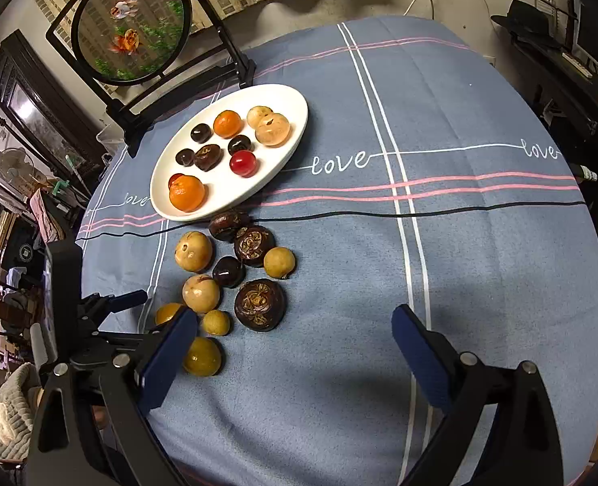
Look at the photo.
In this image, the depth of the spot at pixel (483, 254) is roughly 16.2cm.
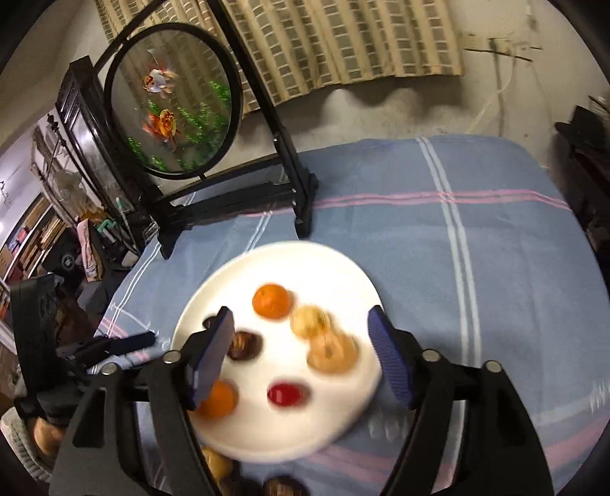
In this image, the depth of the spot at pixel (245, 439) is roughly 16.6cm.
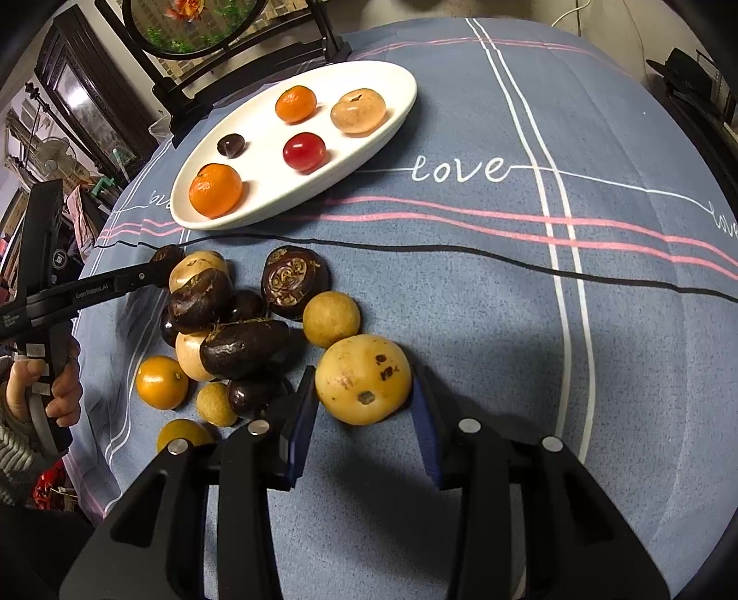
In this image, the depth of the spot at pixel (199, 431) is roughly 12.8cm.
